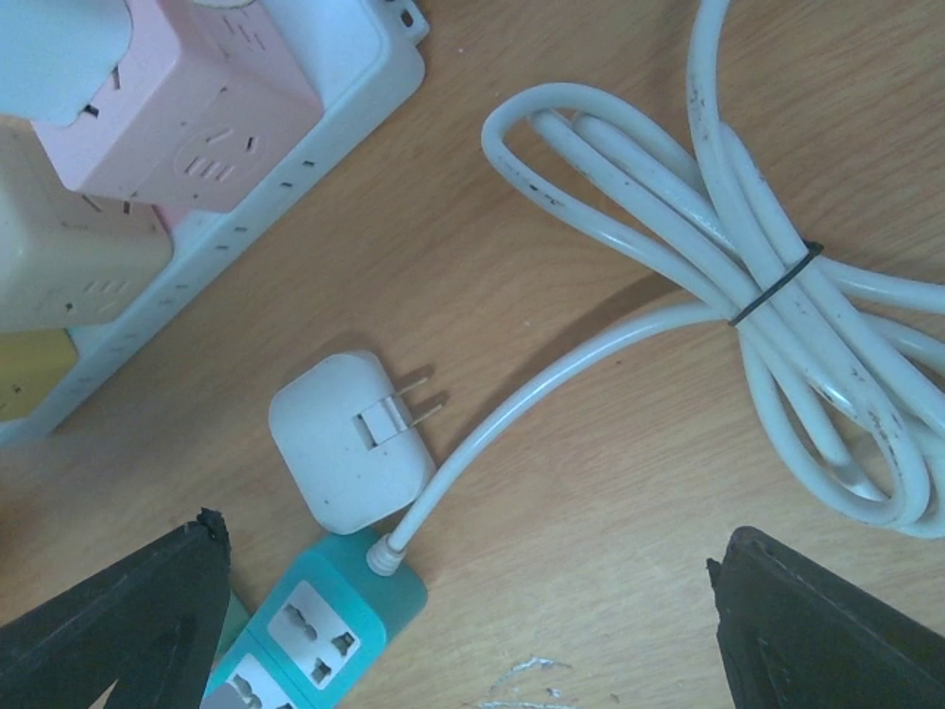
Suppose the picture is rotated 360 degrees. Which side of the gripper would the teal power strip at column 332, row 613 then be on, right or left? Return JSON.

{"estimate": "left"}

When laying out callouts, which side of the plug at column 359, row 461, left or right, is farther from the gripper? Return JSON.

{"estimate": "left"}

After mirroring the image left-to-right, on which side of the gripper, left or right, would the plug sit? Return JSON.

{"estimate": "right"}

